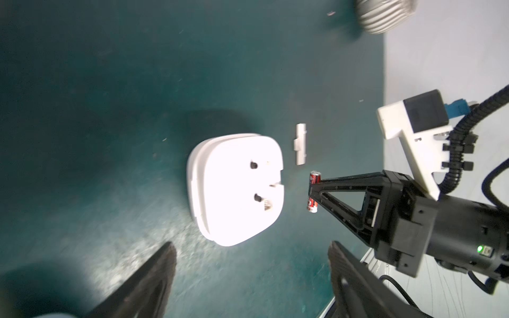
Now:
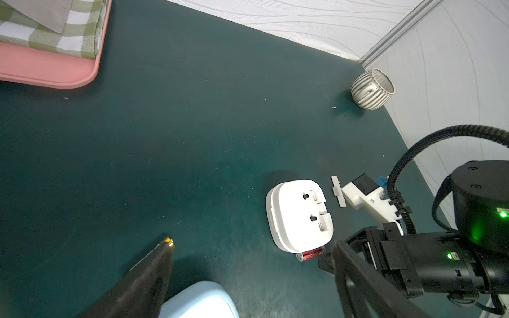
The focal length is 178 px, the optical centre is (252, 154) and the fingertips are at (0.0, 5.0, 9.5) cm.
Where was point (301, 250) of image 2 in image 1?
[229, 245]
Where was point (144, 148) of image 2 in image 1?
out of view
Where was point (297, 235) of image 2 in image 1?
[226, 223]
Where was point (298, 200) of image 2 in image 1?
[242, 170]
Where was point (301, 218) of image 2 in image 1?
[241, 198]
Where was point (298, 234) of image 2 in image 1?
[227, 221]
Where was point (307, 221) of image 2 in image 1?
[249, 201]
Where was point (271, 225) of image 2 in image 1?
[191, 204]
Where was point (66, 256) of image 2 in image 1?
out of view
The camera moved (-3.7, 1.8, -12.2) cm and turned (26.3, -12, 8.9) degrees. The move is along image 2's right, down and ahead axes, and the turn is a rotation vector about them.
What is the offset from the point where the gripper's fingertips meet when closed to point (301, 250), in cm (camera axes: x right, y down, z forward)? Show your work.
Same point in image 1: (229, 245)
Lens distortion: small
With the camera's turn undone = (229, 245) rotated by (-26.3, 12, -8.9) degrees = (295, 395)
Disparity in y = 395 − 250 = 145 px
Pixels from centre = 395 − 154 = 241 px
Depth = (focal length × move down − pixels from centre × move ahead) ÷ disparity = (178 × 1.8 − 241 × (-12.2)) ÷ 145 = (320.4 − (-2940.2)) ÷ 145 = 3260.6 ÷ 145 = 22.5 cm
Right of the camera ≈ 6.3 cm
Down from the camera ≈ 11.4 cm
From the fingertips = (right, down, depth) − fingertips = (6.3, 11.4, 22.5) − (0.0, 5.0, 9.5) = (6.3, 6.4, 13.0) cm
Between the fingers? no
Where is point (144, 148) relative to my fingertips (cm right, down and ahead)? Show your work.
Same point in image 1: out of view, so can't triangulate
Estimated depth ≈ 22.3 cm
Right of the camera = (x − centre x) × depth ÷ focal length = (144 − 252) × 22.3 ÷ 178 = -13.5 cm
Down from the camera = (y − centre y) × depth ÷ focal length = (148 − 154) × 22.3 ÷ 178 = -0.8 cm
From the fingertips = (right, down, depth) − fingertips = (-13.5, -0.8, 22.3) − (0.0, 5.0, 9.5) = (-13.5, -5.8, 12.8) cm
Between the fingers? no
